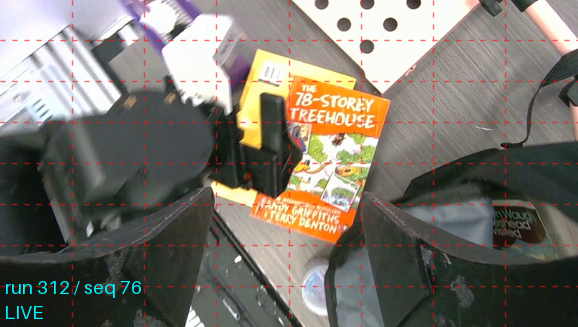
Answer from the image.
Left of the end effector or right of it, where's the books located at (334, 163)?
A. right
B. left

A. right

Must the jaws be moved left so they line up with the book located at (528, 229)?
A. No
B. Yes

A. No

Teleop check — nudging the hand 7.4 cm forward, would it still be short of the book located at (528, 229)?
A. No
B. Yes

A. No

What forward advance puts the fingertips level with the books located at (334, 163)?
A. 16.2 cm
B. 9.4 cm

A. 16.2 cm

